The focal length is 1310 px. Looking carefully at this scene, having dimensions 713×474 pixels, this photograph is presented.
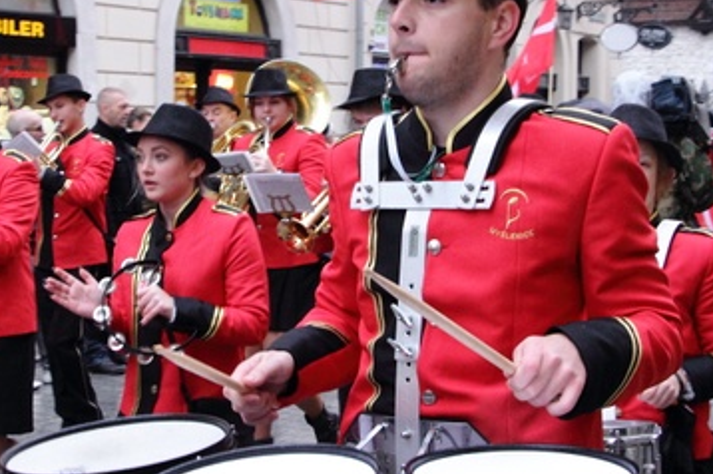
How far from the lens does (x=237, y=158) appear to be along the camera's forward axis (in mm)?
8318

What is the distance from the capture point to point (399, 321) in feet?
8.94

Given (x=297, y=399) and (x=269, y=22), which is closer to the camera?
(x=297, y=399)

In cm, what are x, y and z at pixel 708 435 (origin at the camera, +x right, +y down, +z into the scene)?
(113, 64, 428)

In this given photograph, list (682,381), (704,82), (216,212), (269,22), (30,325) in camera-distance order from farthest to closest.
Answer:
(704,82), (269,22), (30,325), (216,212), (682,381)

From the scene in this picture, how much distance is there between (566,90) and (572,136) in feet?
81.8

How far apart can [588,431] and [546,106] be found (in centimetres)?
70

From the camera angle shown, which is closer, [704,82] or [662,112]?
[662,112]

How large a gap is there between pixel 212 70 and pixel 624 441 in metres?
13.8

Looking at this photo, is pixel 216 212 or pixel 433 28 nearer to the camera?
pixel 433 28

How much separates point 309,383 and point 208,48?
13.9 metres

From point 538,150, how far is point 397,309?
1.44 feet

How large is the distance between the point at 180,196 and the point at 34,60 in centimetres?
949

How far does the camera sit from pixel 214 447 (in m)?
3.21

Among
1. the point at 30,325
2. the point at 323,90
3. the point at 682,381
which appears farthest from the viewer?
the point at 323,90

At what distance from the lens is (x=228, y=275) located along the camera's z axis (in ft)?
16.2

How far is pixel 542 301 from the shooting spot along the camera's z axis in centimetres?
268

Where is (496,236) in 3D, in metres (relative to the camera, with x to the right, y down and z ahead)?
(0.29, 0.00, 2.67)

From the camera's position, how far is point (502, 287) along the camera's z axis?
2.66 meters

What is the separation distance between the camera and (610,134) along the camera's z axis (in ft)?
8.81

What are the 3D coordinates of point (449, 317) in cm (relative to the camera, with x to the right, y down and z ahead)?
(19, 16, 268)

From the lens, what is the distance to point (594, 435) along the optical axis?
9.38 feet

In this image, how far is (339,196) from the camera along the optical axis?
2981 millimetres
